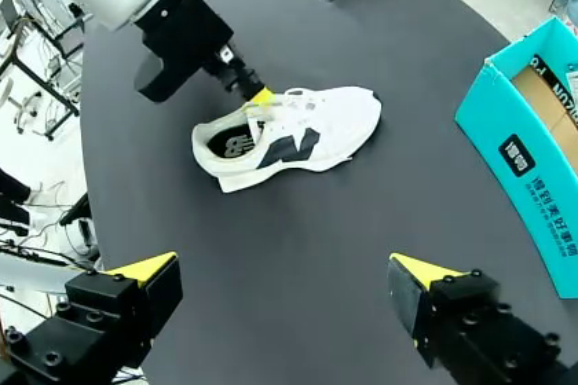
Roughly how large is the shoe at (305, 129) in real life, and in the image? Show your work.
True span ≈ 28.1 cm
Edges: (195, 155), (380, 113)
Span in pixels = sqrt((380 - 195)^2 + (155 - 113)^2) = 190 px
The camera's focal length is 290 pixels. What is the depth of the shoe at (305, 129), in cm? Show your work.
Distance from the camera = focal length * true span / span in pixels = 290 * 28.1 / 190 = 42.9 cm
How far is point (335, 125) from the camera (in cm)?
41.3
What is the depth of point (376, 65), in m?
0.509
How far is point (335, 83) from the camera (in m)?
0.507
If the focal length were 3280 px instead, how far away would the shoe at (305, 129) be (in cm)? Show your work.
Distance from the camera = focal length * true span / span in pixels = 3280 * 28.1 / 190 = 485.1 cm
